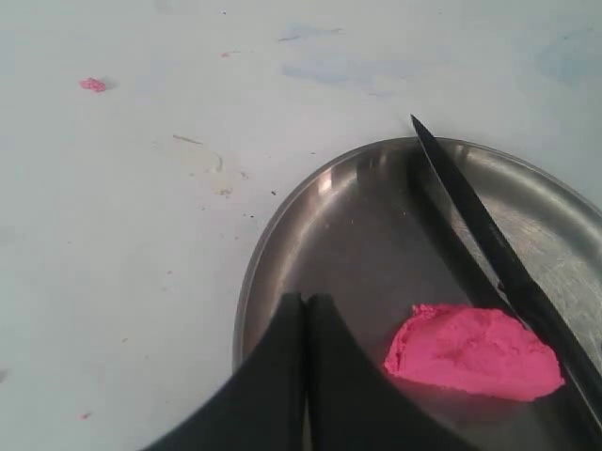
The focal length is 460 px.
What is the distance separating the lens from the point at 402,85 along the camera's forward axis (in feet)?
1.08

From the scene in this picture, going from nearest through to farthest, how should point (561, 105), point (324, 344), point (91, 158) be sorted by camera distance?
1. point (324, 344)
2. point (91, 158)
3. point (561, 105)

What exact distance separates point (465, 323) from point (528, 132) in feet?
0.63

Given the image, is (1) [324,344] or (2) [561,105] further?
(2) [561,105]

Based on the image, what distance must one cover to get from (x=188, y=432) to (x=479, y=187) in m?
0.26

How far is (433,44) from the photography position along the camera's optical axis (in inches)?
14.29

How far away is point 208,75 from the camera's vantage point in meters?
0.29

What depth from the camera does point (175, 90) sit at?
0.896 ft

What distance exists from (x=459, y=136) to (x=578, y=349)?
14.7 centimetres

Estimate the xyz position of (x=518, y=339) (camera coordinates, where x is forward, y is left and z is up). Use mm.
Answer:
(208, -97, -60)

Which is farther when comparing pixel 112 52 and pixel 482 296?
pixel 112 52

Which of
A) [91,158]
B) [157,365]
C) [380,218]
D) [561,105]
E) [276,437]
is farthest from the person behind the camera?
[561,105]

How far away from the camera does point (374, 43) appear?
0.35m

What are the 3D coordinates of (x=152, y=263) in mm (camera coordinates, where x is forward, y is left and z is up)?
(217, 69, -28)

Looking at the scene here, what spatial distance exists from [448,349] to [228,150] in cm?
15.2

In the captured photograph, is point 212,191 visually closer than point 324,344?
No

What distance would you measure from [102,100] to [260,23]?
0.12m

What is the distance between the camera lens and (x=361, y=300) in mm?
233

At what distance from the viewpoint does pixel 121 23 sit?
0.948 ft

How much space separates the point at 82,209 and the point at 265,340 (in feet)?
0.54

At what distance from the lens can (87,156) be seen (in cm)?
23.7

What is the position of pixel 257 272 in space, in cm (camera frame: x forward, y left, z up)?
(21.4, 2.0, -3.2)

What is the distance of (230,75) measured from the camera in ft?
0.95
